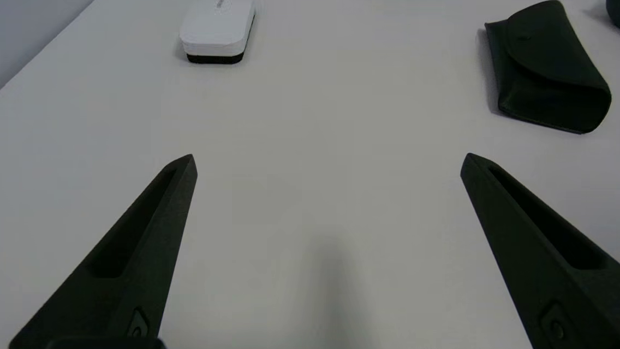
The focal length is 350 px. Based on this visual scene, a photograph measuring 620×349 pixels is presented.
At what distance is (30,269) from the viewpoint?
0.189 meters

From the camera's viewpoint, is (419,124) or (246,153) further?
(419,124)

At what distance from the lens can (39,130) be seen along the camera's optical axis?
0.268 metres

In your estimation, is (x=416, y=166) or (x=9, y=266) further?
(x=416, y=166)

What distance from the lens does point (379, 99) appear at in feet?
1.006

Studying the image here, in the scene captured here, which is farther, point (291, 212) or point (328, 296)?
point (291, 212)

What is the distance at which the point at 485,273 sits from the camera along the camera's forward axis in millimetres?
195

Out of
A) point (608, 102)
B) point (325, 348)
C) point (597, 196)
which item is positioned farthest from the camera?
point (608, 102)

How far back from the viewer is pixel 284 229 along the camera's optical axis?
0.695 ft

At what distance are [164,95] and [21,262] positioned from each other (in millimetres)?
166

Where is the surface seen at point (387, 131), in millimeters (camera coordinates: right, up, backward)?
(60, 33, -276)

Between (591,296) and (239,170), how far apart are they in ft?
0.678

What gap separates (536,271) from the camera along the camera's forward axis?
0.083 meters

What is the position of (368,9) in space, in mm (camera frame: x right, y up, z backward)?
(72, 204, -439)

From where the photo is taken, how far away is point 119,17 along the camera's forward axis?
409mm

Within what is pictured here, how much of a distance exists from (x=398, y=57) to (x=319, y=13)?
0.418 ft

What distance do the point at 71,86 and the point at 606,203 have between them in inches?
16.80

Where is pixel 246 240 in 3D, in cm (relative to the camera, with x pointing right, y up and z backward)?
(-3.7, -3.8, -20.6)

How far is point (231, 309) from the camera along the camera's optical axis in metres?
0.177

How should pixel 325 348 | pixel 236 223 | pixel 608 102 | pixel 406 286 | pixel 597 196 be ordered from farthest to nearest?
1. pixel 608 102
2. pixel 597 196
3. pixel 236 223
4. pixel 406 286
5. pixel 325 348

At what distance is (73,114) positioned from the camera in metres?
0.283

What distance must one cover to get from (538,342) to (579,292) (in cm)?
2.0

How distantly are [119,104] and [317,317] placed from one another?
0.241 meters
